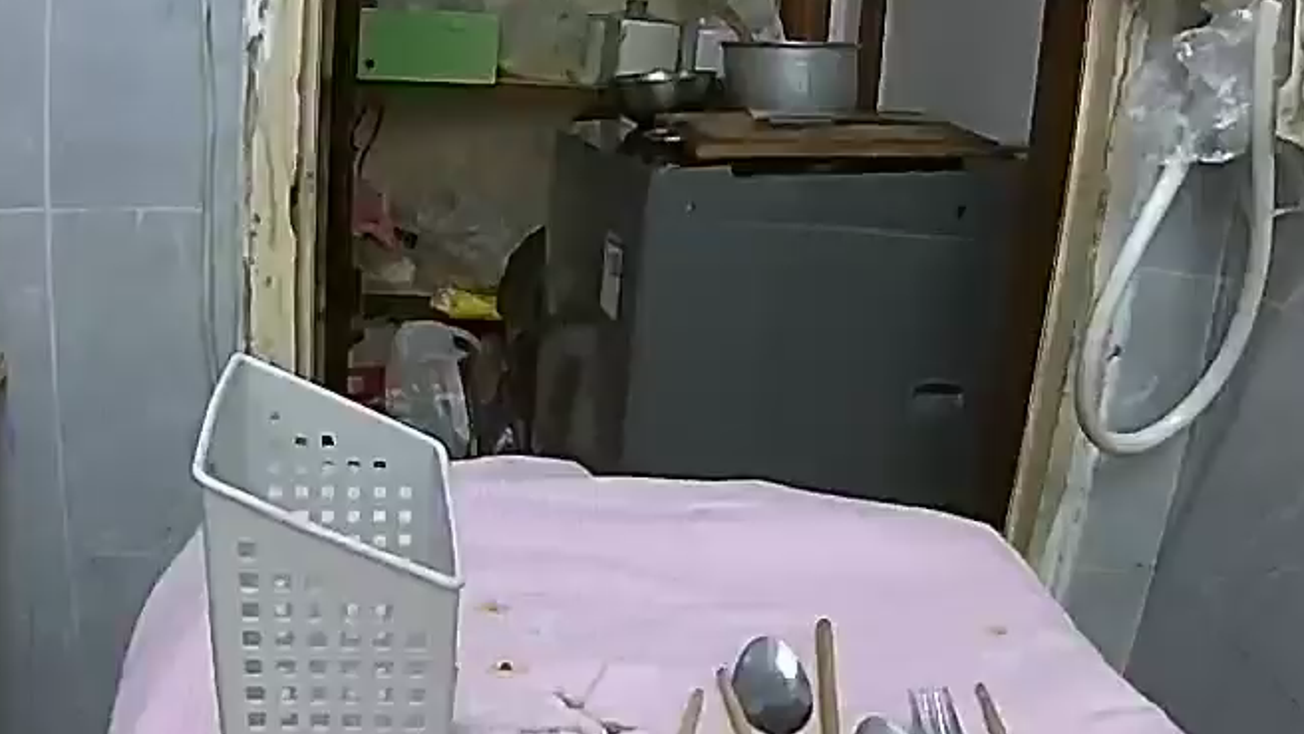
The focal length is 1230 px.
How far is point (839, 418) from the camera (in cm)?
143.4
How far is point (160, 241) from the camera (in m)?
0.908
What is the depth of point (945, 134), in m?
1.387
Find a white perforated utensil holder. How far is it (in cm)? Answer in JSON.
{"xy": [332, 550], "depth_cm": 33.5}
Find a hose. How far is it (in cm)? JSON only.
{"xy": [1271, 12], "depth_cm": 76.0}
